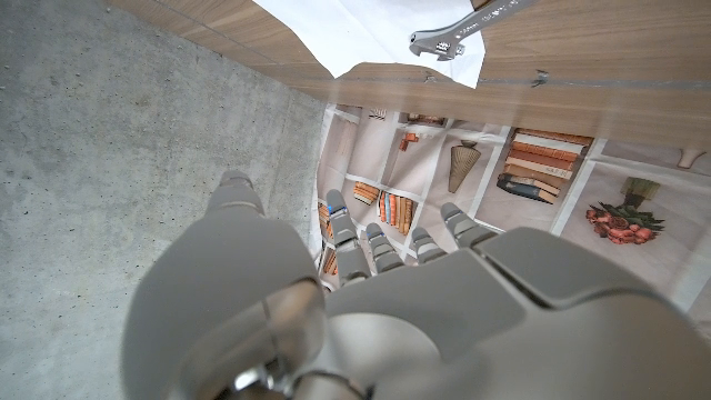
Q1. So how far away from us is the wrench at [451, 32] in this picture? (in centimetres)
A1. approximately 27 centimeters

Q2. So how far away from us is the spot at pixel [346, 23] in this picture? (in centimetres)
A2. approximately 34 centimeters

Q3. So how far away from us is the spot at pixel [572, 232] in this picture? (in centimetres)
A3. approximately 51 centimeters

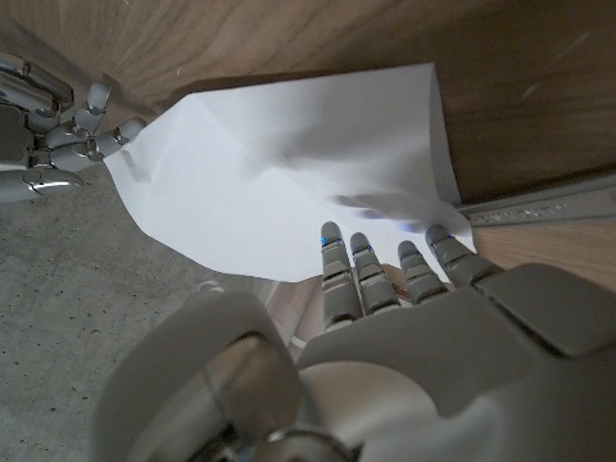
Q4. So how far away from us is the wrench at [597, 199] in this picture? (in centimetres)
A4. approximately 9 centimeters

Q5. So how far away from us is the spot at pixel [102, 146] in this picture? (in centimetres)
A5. approximately 31 centimeters

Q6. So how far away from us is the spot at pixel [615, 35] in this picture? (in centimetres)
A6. approximately 6 centimeters

